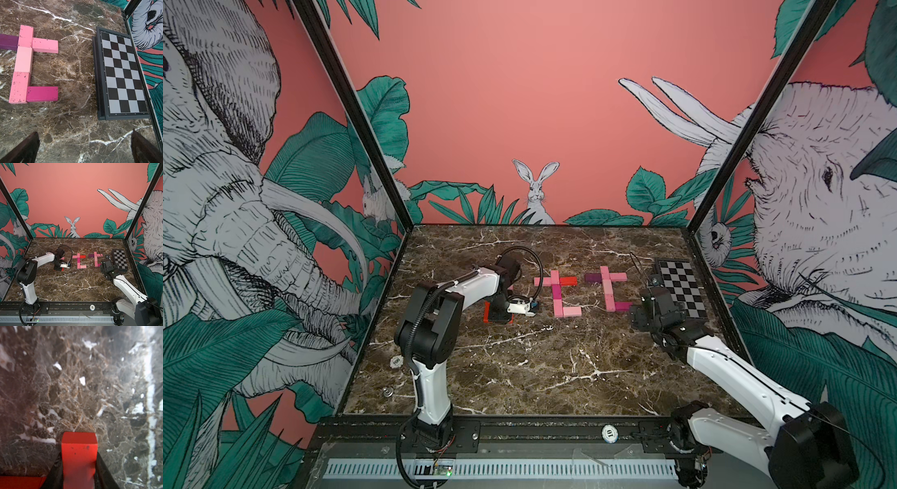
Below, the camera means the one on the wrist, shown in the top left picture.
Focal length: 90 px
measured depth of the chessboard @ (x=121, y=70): 0.250 meters
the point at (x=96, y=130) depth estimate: 0.217 meters
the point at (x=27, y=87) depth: 0.192 meters
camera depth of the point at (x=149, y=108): 0.312 meters
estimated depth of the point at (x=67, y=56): 0.261 meters
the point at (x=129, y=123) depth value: 0.246 meters
